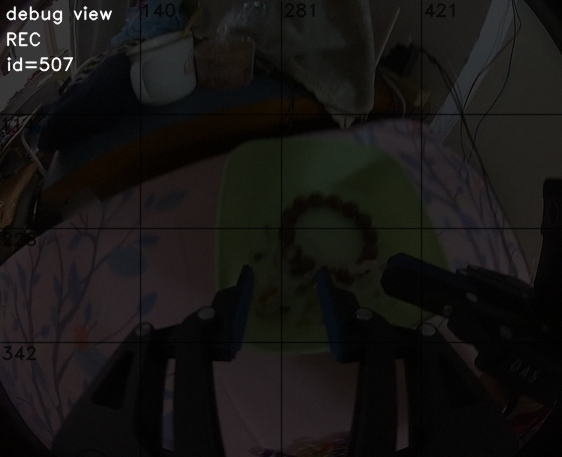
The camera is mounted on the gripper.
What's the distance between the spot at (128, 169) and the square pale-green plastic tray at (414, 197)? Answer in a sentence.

The distance separating the spot at (128, 169) and the square pale-green plastic tray at (414, 197) is roughly 0.319 meters.

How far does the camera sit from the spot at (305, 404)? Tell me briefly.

The spot at (305, 404) sits 0.122 meters from the camera.

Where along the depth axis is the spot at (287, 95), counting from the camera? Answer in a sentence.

The image puts the spot at (287, 95) at a depth of 0.248 meters.

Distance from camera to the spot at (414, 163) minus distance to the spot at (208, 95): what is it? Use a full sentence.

The depth of the spot at (414, 163) minus the depth of the spot at (208, 95) comes out to 0.041 meters.

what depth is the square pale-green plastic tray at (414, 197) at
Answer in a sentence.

The distance from the camera to the square pale-green plastic tray at (414, 197) comes out to 0.176 meters.

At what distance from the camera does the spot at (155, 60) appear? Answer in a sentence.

The distance from the camera to the spot at (155, 60) is 0.157 meters.

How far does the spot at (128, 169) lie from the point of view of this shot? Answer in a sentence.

The image puts the spot at (128, 169) at a depth of 0.209 meters.

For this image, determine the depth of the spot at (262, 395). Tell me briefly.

The scene depth at the spot at (262, 395) is 0.124 meters.

